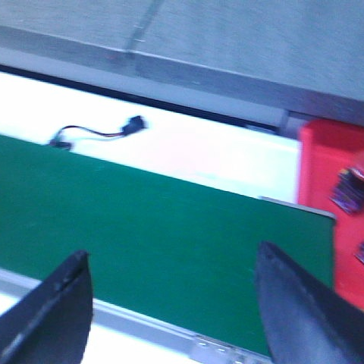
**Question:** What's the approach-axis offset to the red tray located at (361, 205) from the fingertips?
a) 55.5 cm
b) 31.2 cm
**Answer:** b

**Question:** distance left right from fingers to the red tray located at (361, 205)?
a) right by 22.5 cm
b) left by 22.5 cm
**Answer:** a

